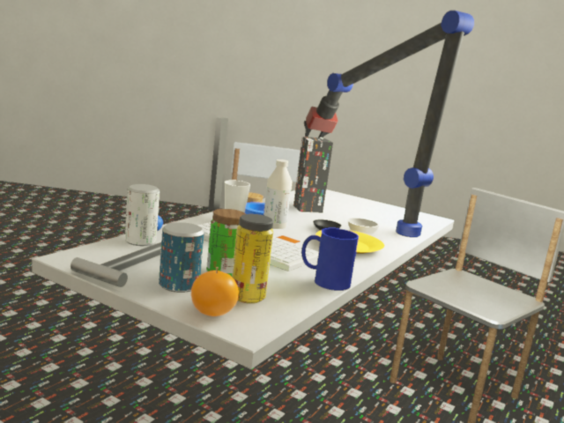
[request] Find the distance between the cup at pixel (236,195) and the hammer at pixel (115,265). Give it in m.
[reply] 0.45 m
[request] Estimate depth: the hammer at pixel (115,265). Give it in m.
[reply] 1.05 m
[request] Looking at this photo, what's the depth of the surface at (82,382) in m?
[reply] 2.23 m
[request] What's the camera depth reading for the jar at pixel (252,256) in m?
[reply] 0.97 m
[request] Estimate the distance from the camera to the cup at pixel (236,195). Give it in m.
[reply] 1.43 m
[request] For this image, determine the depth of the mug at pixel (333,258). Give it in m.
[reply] 1.09 m
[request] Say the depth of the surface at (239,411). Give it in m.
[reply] 2.17 m
